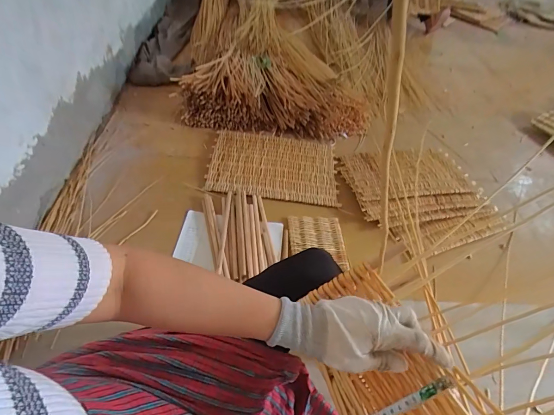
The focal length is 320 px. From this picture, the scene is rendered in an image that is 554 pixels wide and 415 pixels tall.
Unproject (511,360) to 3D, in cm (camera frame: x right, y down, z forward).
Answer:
(64.7, 42.3, 87.3)

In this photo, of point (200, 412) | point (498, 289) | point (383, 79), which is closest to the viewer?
point (200, 412)

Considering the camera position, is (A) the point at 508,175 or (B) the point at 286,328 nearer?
(B) the point at 286,328

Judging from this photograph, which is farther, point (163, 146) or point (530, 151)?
point (530, 151)

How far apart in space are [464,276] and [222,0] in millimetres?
1798

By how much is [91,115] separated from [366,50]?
1613 mm

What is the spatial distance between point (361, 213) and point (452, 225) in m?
0.345

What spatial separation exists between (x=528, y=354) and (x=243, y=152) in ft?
3.744

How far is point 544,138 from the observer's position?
1.595 m

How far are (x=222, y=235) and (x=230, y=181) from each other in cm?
24.0

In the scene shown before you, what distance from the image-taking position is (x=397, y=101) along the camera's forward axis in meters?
1.647

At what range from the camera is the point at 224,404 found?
1.458ft

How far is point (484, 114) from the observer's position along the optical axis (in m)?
1.736

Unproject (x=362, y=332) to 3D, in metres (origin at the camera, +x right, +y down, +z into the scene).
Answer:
(0.095, 0.139, 0.352)

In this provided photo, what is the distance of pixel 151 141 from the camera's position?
4.318 feet

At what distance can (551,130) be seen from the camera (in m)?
1.589

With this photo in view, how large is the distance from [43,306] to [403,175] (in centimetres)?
124.1

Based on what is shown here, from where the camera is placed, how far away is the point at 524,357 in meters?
0.886

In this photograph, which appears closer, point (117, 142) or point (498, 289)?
point (498, 289)

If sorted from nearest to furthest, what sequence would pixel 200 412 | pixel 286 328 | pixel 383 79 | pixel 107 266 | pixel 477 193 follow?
pixel 107 266 → pixel 286 328 → pixel 200 412 → pixel 477 193 → pixel 383 79

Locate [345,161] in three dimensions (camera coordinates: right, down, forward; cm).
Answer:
(29.0, -19.5, 134.5)

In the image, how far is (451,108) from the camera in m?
1.760

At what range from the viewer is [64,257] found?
0.274 m
